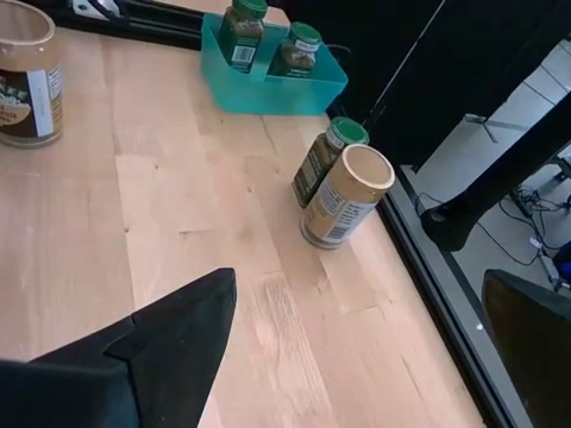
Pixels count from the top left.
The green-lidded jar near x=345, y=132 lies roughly 0.310 m from the fingertips.
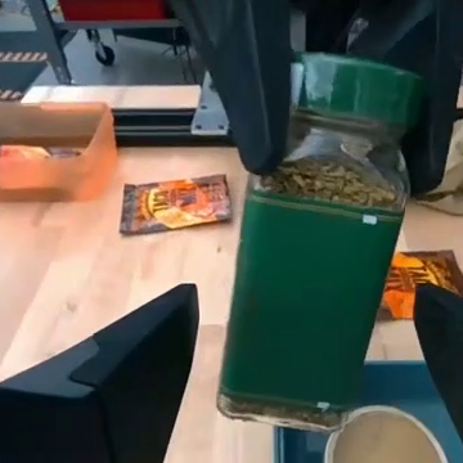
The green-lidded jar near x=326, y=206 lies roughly 0.027 m from the fingertips.
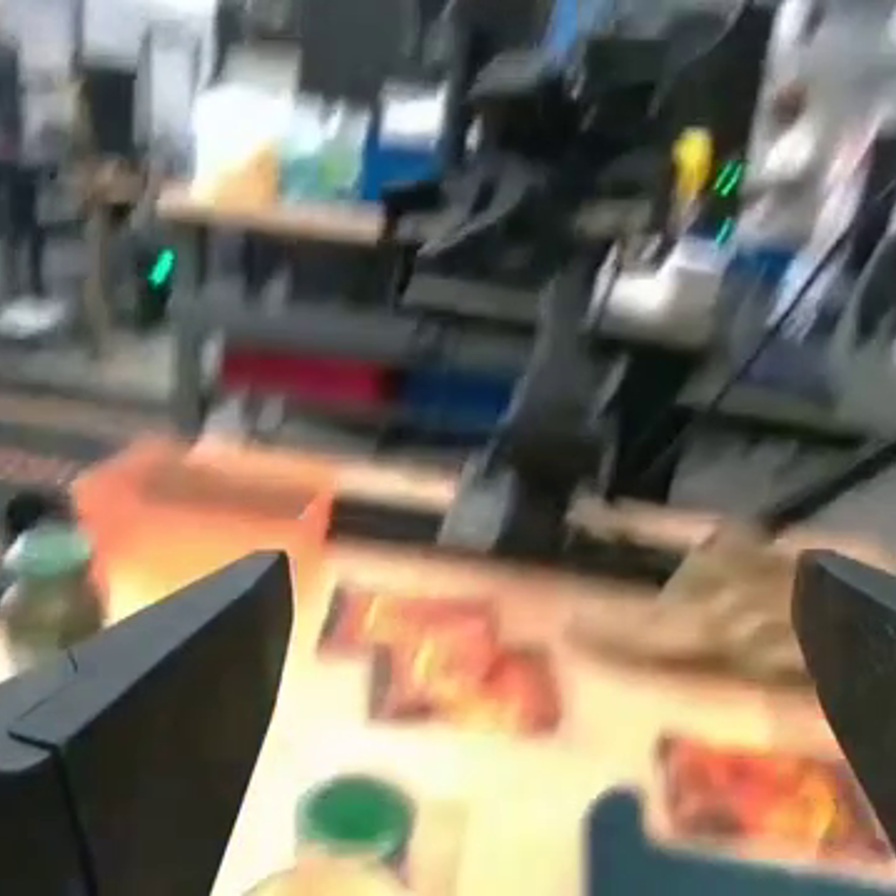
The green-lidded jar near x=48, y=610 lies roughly 0.409 m from the fingertips.
